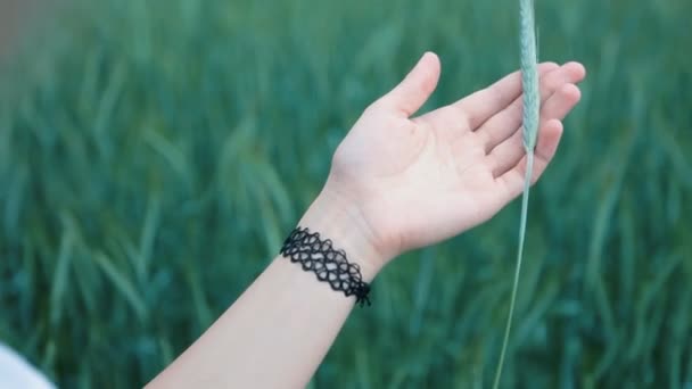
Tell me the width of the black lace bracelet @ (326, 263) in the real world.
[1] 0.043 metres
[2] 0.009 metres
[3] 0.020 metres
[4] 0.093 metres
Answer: 3
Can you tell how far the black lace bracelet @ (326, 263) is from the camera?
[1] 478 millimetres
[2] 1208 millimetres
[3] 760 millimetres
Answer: 3
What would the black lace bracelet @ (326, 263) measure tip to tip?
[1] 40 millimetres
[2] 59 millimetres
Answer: 2
